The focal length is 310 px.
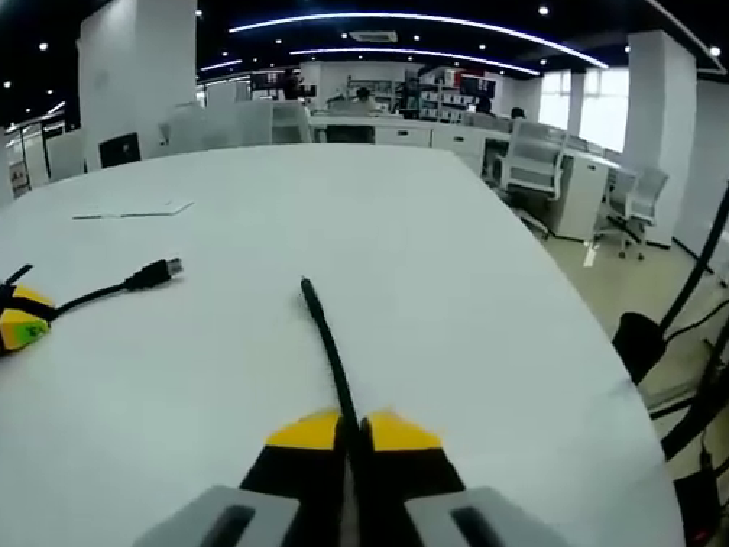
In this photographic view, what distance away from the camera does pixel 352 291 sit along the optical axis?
21.3 cm

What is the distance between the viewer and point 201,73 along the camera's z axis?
486.3cm

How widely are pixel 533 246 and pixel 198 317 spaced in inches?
12.53

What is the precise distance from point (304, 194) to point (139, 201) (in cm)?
30.8

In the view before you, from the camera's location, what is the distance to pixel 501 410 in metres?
0.129

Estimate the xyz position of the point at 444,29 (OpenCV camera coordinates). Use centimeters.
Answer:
(159.2, -459.7, 424.3)

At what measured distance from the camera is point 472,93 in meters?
4.176

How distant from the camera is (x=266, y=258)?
0.251 m

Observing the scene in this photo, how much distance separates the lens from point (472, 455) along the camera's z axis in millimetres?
109

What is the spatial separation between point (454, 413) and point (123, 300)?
0.812 ft

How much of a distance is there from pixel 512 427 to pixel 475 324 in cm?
7.7

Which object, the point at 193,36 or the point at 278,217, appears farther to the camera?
the point at 193,36

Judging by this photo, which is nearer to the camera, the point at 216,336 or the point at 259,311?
the point at 216,336

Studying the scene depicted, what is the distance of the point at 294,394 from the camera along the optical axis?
0.452 ft

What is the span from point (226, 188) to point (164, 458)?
17.19 inches

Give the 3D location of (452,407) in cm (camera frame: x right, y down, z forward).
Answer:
(4.3, 6.4, 13.3)

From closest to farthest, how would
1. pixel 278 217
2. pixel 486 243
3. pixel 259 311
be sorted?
1. pixel 259 311
2. pixel 486 243
3. pixel 278 217

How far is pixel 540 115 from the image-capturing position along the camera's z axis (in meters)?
5.120

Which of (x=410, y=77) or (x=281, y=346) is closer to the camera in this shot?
(x=281, y=346)

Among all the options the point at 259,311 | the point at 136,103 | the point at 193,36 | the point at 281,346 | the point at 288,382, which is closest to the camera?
the point at 288,382

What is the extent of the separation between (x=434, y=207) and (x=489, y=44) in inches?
264.75

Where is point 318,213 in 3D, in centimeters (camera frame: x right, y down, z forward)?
(-5.2, -6.9, 34.4)

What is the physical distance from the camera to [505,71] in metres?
5.119
